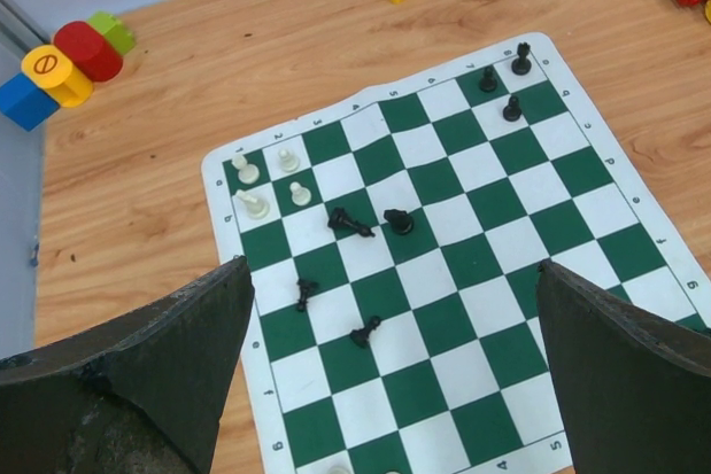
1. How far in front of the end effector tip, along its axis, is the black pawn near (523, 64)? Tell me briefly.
Roughly 29.8 cm ahead of the tips.
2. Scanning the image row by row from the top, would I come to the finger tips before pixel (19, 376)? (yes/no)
Yes.
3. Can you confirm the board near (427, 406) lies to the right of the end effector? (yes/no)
Yes.
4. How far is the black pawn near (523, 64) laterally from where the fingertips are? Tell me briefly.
Should be 11.1 cm right.
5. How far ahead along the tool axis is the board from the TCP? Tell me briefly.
Estimated 2.9 cm.
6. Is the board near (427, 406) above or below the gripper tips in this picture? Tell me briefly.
In the picture, the board near (427, 406) is below the gripper tips.
